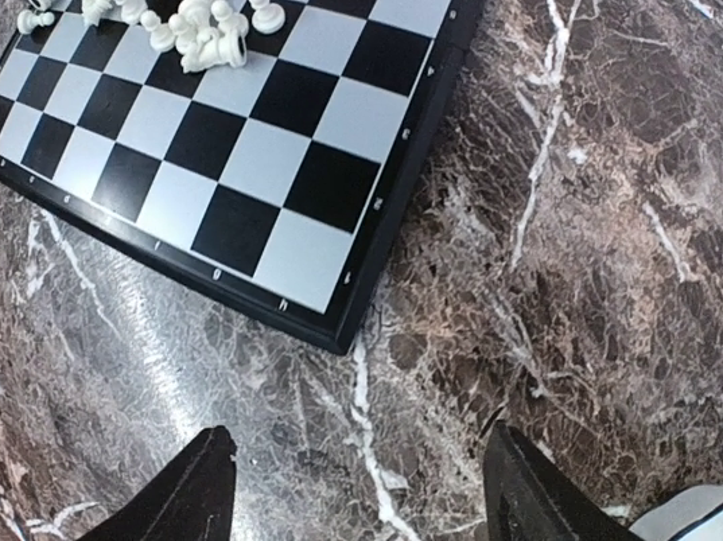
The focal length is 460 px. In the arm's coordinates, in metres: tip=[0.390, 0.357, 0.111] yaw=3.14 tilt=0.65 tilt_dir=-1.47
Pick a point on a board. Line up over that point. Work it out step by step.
Board: pixel (257, 181)
Where the gripper would land: (378, 387)
Offset right in the picture ≈ -0.048 m
Offset up in the picture ≈ 0.087 m
Picture right, in the arm's axes = (cos(yaw), sin(yaw)) = (cos(3.14), sin(3.14)) = (-1.000, 0.002)
Picture up, in the arm's axes = (-sin(yaw), cos(yaw)) = (-0.002, -1.000)
Move = offset right · picture right + offset up · picture up = -0.048 · (-1.000, 0.002) + 0.087 · (-0.002, -1.000) = (0.048, -0.087) m
New position = tip + move = (0.390, 0.357) + (0.048, -0.087) = (0.438, 0.270) m
Length of the move = √(0.048² + (-0.087)²) = 0.099 m
Lined up before moving (within 0.02 m)? 0.099 ≥ 0.02, so no
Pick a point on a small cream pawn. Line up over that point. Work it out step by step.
Small cream pawn: pixel (27, 19)
Where the gripper would land: (378, 387)
Offset right in the picture ≈ -0.216 m
Offset up in the picture ≈ 0.204 m
Picture right, in the arm's axes = (cos(yaw), sin(yaw)) = (cos(3.14), sin(3.14)) = (-1.000, 0.002)
Picture up, in the arm's axes = (-sin(yaw), cos(yaw)) = (-0.002, -1.000)
Move = offset right · picture right + offset up · picture up = -0.216 · (-1.000, 0.002) + 0.204 · (-0.002, -1.000) = (0.216, -0.204) m
New position = tip + move = (0.390, 0.357) + (0.216, -0.204) = (0.606, 0.153) m
Length of the move = √(0.216² + (-0.204)²) = 0.297 m
Lined up before moving (within 0.02 m)? 0.297 ≥ 0.02, so no
